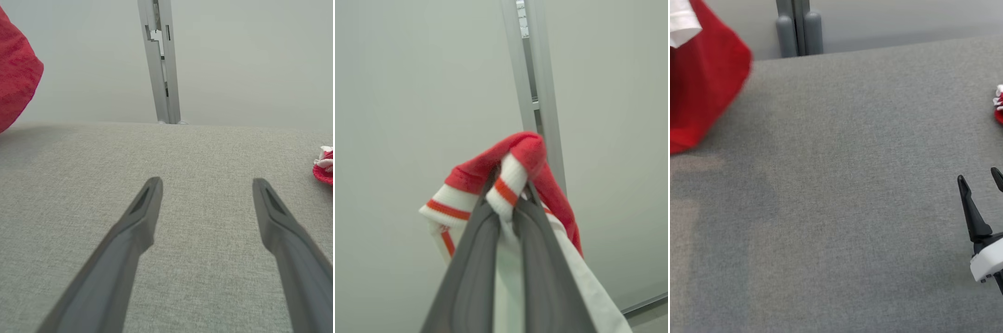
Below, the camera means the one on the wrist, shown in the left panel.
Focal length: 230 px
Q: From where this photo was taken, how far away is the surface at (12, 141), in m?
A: 0.411 metres.
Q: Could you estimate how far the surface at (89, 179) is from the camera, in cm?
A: 28.8 centimetres.
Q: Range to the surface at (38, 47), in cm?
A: 70.4 centimetres.
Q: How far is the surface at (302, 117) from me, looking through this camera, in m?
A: 0.624 metres.
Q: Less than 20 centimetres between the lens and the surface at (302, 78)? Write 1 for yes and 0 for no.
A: 0
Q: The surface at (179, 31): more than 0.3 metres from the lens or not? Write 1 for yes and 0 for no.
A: 1
